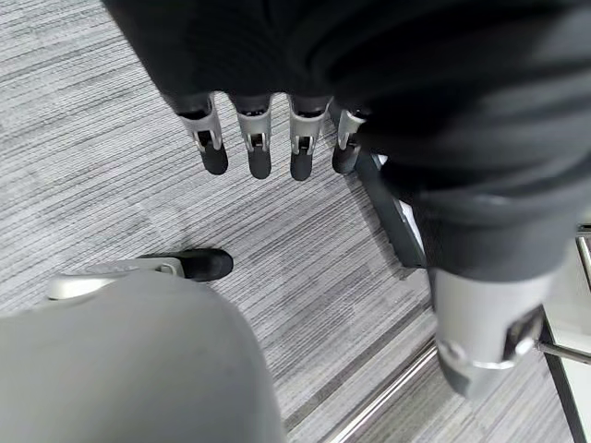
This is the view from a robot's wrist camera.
- sensor-to-spot at pixel (x=197, y=85) distance: 3.1 inches
- far object the spot at pixel (x=256, y=315) vs the spot at pixel (x=417, y=388): the spot at pixel (x=417, y=388)
- the spot at pixel (x=495, y=406) depth from viewpoint: 37.6 inches
- lens-to-spot at pixel (x=465, y=342) distance: 2.8 inches
- the spot at pixel (x=34, y=106) depth from viewpoint: 20.3 inches
- Distance (the spot at pixel (x=495, y=406), the spot at pixel (x=119, y=217)): 48.4 inches
